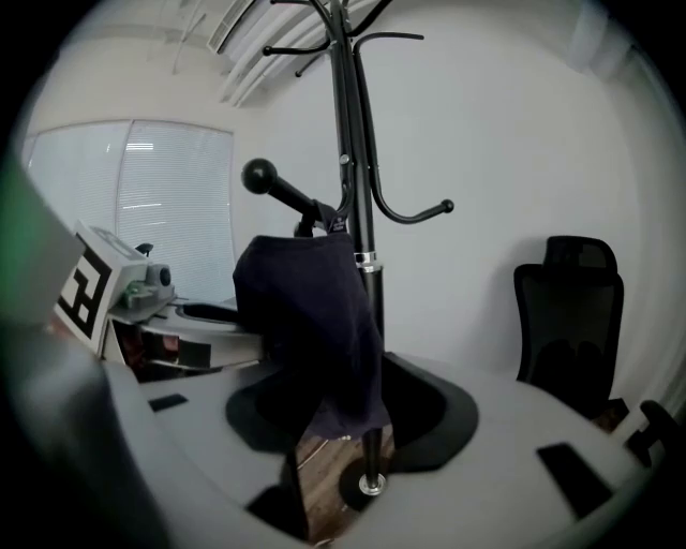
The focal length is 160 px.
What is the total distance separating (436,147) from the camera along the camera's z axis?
0.58 m

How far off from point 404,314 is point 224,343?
2.865ft

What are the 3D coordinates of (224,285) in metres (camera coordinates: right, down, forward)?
(-1.178, 0.133, 1.362)

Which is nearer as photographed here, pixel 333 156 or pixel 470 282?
pixel 470 282

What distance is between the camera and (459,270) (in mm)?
647

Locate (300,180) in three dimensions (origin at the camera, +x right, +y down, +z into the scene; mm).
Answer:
(-324, -660, 1056)

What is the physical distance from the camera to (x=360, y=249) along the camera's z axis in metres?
0.20

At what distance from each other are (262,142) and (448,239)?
1764 mm

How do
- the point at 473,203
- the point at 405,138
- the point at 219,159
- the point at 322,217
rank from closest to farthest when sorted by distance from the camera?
the point at 322,217 < the point at 473,203 < the point at 405,138 < the point at 219,159

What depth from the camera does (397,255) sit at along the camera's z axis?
810mm

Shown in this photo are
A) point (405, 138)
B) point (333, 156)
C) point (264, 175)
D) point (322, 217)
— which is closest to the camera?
point (264, 175)

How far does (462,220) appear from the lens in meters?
0.60

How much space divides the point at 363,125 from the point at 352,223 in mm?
132

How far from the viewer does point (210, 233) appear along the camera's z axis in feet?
4.08

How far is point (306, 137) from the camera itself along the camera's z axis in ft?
3.21

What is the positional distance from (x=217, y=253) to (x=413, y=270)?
165.6 cm

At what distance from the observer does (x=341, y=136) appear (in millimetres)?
162

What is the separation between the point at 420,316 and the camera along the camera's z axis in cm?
78.8

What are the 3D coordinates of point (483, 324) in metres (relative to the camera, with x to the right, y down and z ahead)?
(0.649, 0.245, 0.605)

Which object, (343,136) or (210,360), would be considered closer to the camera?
(210,360)

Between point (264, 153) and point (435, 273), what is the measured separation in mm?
1679

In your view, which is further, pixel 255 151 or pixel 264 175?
pixel 255 151

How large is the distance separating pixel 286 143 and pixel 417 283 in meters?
1.42
